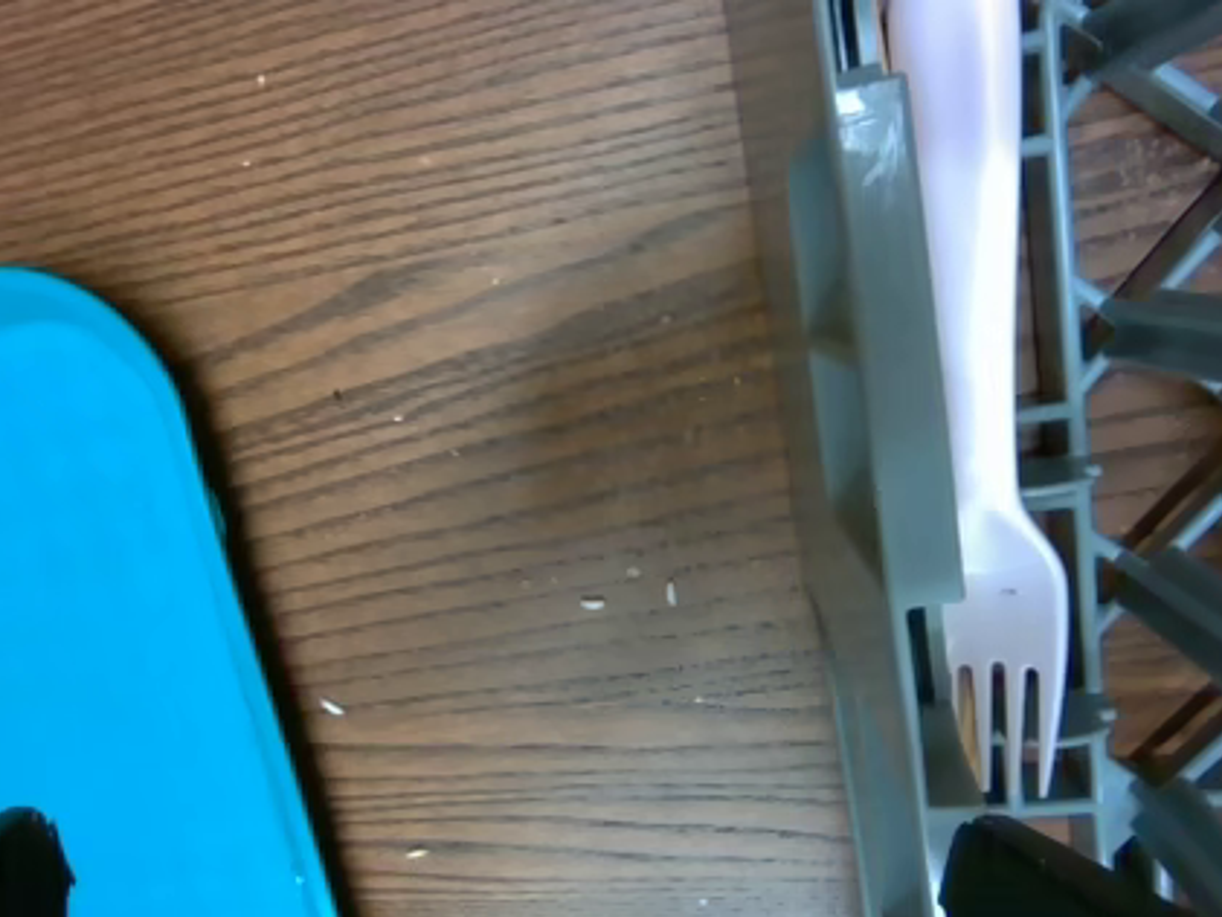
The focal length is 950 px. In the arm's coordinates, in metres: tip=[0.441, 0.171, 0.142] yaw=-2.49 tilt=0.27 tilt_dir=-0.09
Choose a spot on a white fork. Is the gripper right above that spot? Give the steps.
White fork: at (970, 274)
Spot straight below the gripper: (622, 517)
Offset right in the picture ~ 0.065 m
Offset up in the picture ~ 0.059 m
Picture right, in the arm's axes = (cos(yaw), sin(yaw)) = (cos(-2.49), sin(-2.49)) = (-0.795, -0.606)
Picture up, in the arm's axes = (-sin(yaw), cos(yaw)) = (0.606, -0.795)
Move = offset right * picture right + offset up * picture up = 0.065 * (-0.795, -0.606) + 0.059 * (0.606, -0.795) = (-0.016, -0.086) m
Target = tip + move = (0.441, 0.171) + (-0.016, -0.086) = (0.425, 0.085) m
Length of the move = sqrt((-0.016)**2 + (-0.086)**2) = 0.087 m
Lined up (within 0.02 m)? 0.087 >= 0.02, so no
